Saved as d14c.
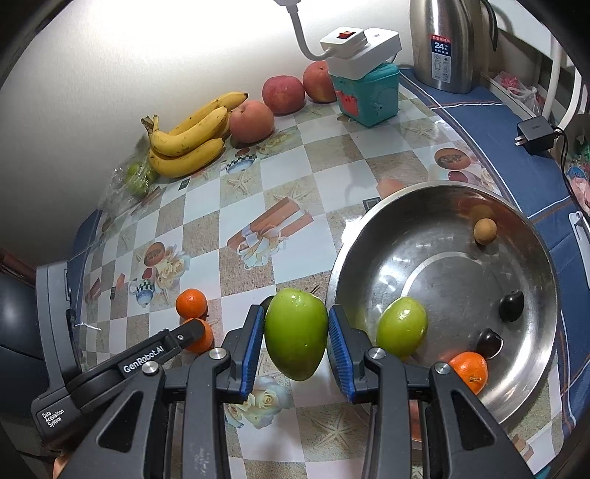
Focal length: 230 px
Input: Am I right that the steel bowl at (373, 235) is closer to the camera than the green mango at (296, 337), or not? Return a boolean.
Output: False
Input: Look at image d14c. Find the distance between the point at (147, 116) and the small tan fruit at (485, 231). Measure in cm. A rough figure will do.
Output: 55 centimeters
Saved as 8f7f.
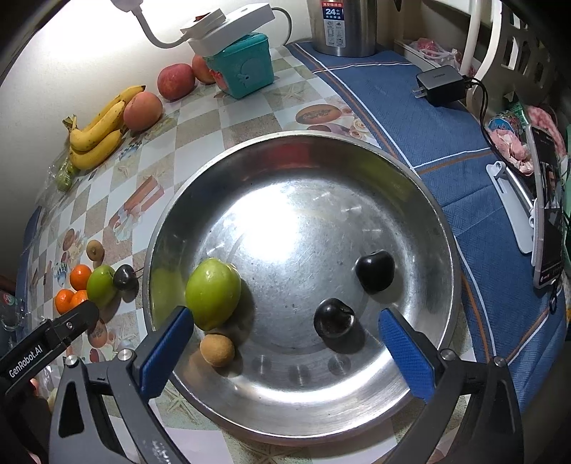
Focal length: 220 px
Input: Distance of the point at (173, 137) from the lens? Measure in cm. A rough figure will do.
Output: 25 centimeters
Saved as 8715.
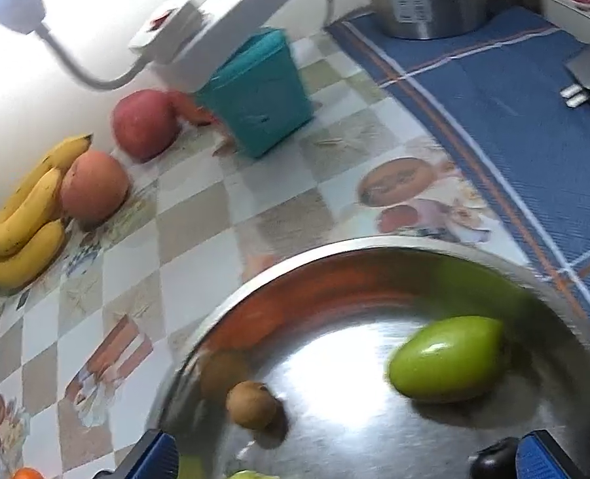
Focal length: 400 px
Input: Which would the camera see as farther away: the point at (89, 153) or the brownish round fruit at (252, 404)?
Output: The point at (89, 153)
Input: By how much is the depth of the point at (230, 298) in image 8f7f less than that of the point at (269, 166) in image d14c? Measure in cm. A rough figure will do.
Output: 16 centimeters
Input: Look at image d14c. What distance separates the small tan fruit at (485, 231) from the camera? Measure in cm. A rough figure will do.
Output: 16 centimeters
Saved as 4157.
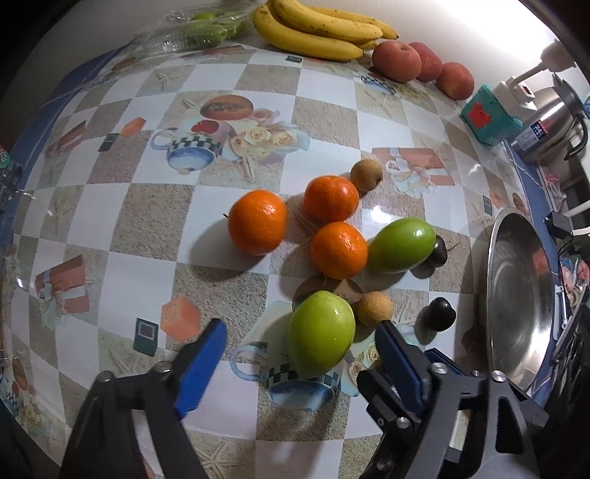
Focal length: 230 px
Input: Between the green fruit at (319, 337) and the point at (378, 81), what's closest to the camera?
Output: The green fruit at (319, 337)
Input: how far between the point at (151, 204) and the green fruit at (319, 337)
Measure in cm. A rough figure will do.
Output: 16 centimeters
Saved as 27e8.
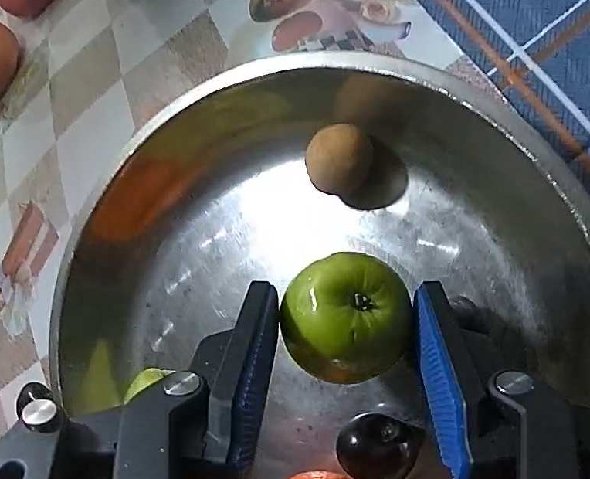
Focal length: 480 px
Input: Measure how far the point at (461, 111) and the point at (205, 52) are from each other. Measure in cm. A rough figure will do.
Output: 15 centimeters
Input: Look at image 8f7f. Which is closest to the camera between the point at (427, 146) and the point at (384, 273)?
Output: The point at (384, 273)
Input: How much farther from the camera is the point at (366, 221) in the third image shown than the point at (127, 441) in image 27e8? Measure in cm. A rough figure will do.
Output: 18 centimeters
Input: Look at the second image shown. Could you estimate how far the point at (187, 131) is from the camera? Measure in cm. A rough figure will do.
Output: 25 centimeters
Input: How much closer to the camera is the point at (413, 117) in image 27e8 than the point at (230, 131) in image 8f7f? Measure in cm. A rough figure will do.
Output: 8 centimeters
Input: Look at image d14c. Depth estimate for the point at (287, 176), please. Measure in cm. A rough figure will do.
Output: 28 centimeters
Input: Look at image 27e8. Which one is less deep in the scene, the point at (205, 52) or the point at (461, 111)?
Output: The point at (461, 111)
